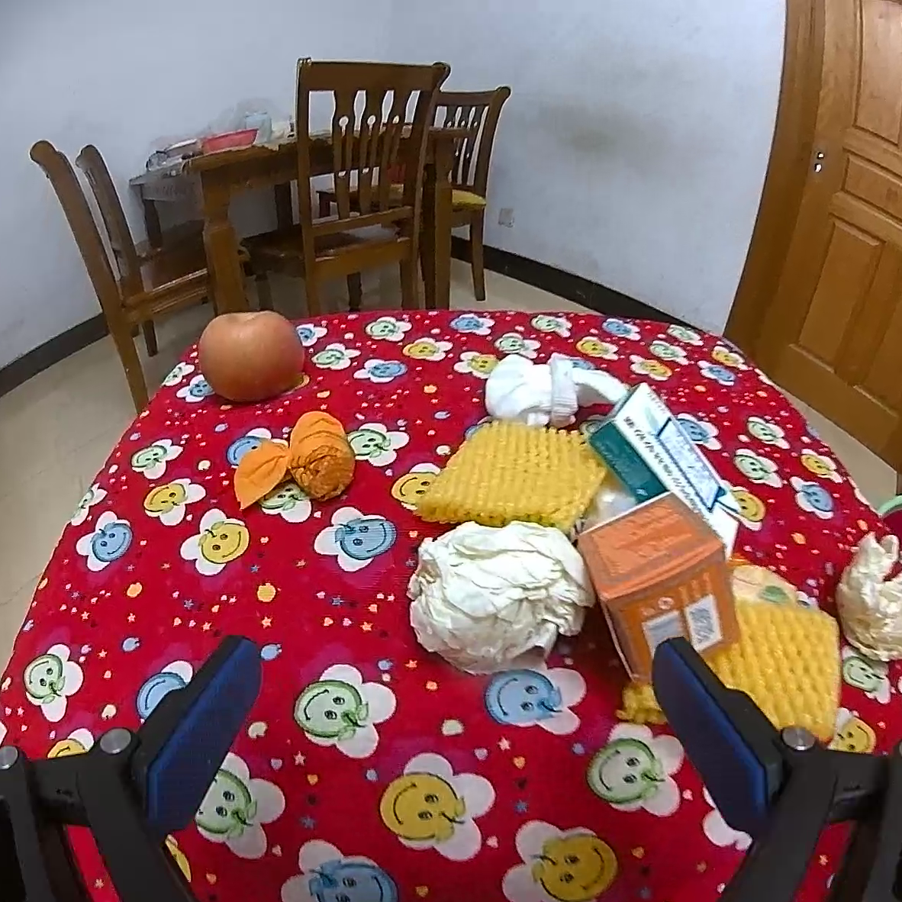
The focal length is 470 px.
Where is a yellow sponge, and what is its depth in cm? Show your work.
Location: (509, 473)
Edge pixels: (443, 469), (601, 482)
Apparent size = sqrt((601 - 443)^2 + (482 - 469)^2) = 159 px
Physical size: about 7.5 cm
Distance = focal length * physical size / apparent size = 470 * 7.5 / 159 = 22.2 cm
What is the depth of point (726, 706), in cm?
7.4
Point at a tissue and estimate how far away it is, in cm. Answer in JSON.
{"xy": [492, 594], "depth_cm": 15.5}
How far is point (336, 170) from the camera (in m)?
0.878
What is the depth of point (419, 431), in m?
0.281
